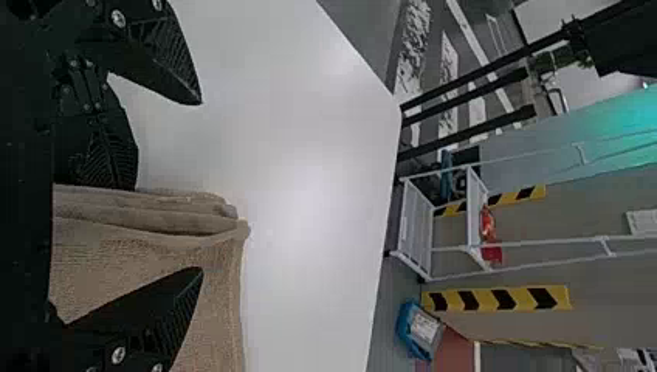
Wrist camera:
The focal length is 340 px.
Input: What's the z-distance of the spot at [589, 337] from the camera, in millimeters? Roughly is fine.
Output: 1898
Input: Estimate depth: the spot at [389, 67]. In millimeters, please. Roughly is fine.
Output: 2574
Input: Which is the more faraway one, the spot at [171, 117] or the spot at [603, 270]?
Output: spot at [603, 270]
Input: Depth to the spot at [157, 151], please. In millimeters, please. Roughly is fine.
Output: 311
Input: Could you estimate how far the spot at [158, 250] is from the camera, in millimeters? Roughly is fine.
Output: 273
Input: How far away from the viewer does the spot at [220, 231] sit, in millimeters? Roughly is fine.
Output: 292
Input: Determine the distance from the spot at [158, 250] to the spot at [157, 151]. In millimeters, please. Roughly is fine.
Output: 95
